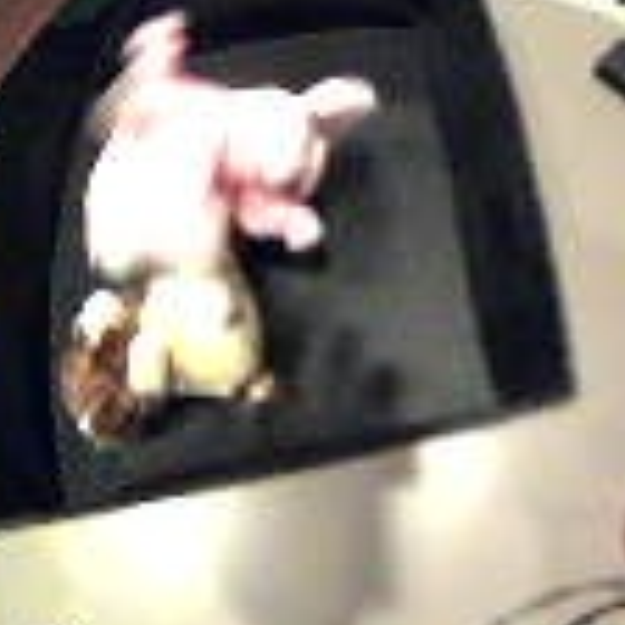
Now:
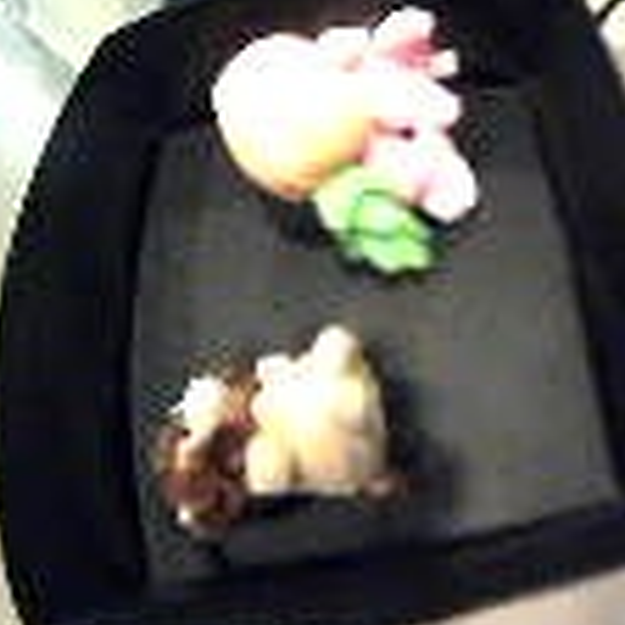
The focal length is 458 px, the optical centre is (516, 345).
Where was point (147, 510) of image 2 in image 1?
[57, 427]
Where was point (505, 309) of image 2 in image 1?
[384, 227]
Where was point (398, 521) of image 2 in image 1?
[280, 428]
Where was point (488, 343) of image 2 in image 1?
[367, 257]
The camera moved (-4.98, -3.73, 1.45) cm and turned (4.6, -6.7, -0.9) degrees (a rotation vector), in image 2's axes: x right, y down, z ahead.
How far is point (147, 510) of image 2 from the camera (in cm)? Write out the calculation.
Same point in image 1: (57, 427)
Lens distortion: too large to triangulate
Depth ≈ 23.6 cm
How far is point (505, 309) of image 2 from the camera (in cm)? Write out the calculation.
Same point in image 1: (384, 227)
Lens distortion: too large to triangulate
Depth ≈ 32.7 cm
